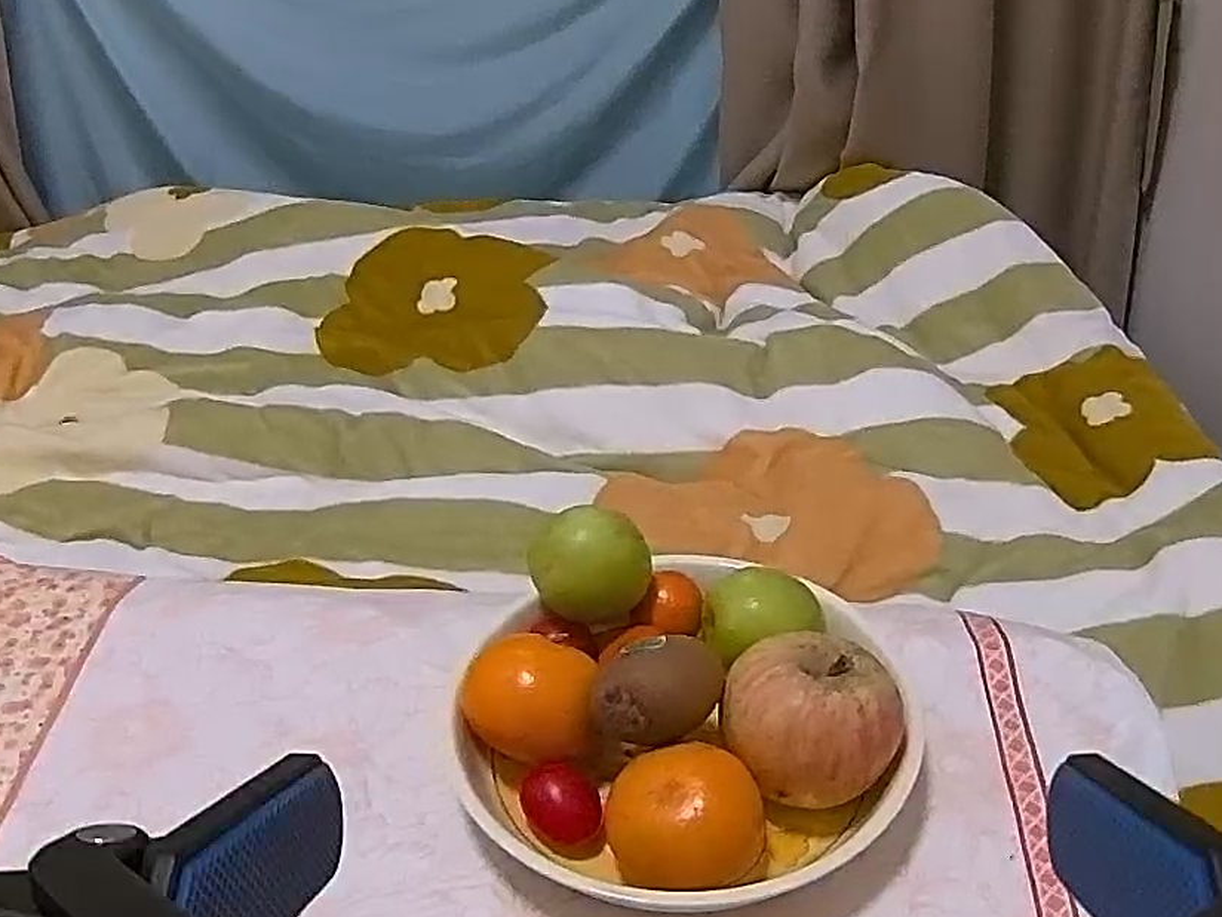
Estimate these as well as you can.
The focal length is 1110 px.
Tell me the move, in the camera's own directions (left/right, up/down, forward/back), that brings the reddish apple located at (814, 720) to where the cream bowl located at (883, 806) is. 1.1 inches right; 1.4 inches down; 0.2 inches forward.
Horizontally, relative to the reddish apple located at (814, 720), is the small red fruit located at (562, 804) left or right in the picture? Left.
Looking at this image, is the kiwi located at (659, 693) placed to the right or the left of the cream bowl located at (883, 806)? Left.
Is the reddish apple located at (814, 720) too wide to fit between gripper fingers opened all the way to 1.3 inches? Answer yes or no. Yes.
